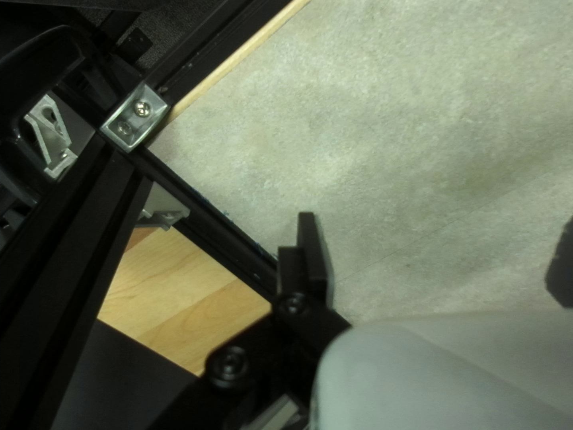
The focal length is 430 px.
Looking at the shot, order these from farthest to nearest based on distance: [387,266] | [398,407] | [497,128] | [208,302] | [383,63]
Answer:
1. [208,302]
2. [387,266]
3. [497,128]
4. [383,63]
5. [398,407]

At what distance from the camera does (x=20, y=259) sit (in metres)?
0.149

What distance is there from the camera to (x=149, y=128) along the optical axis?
22.7 centimetres

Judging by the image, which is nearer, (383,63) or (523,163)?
(383,63)

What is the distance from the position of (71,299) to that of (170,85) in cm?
12.5

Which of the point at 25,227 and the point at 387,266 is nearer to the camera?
the point at 25,227

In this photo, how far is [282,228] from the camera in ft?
0.945

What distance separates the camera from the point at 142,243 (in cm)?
29.3

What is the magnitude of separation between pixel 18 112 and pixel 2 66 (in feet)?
0.104

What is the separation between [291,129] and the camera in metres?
0.242

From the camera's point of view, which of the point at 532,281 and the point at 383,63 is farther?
the point at 532,281

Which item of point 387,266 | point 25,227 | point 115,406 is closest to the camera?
point 25,227

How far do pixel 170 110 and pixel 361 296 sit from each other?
0.654ft

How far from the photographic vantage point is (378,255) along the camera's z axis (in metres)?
0.307

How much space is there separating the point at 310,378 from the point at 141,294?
0.816ft

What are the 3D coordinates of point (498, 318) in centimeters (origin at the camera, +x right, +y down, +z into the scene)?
(4.0, 2.0, 8.3)

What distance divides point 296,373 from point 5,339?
3.69 inches

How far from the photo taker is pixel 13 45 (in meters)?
0.763

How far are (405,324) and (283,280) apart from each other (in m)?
0.047

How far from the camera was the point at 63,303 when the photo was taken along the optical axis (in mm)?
152

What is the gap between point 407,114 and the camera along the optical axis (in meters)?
0.240

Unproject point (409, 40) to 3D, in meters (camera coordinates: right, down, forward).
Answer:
(0.061, -0.086, 0.214)

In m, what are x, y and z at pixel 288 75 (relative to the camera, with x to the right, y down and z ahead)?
(0.001, -0.073, 0.222)
